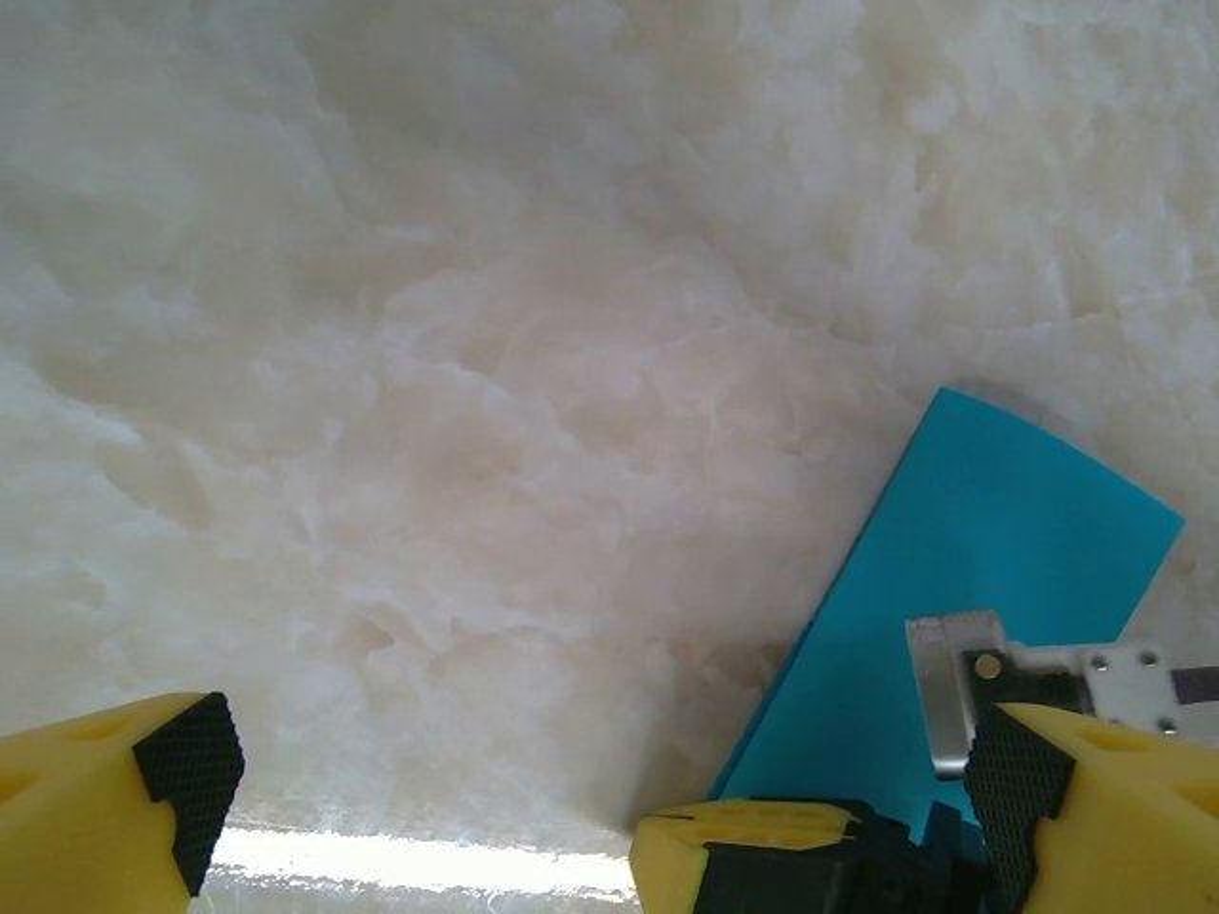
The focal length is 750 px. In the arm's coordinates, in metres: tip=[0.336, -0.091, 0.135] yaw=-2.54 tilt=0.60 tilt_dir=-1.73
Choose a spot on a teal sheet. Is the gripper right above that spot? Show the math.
Teal sheet: pixel (993, 515)
Going straight down, the gripper lands at: (409, 575)
Error right in the image ≈ 0.216 m
Error up in the image ≈ 0.011 m
Image right, in the arm's axes = (cos(yaw), sin(yaw)) = (cos(-2.54), sin(-2.54)) = (-0.824, -0.566)
Image up, in the arm's axes = (-sin(yaw), cos(yaw)) = (0.566, -0.824)
Move = error right × image right + error up × image up = 0.216 × (-0.824, -0.566) + 0.011 × (0.566, -0.824) = (-0.172, -0.131) m
Goal = tip + move = (0.336, -0.091) + (-0.172, -0.131) = (0.164, -0.222) m
Distance to move = √((-0.172)² + (-0.131)²) = 0.216 m
Lined up (within 0.02 m)? 0.216 ≥ 0.02, so no
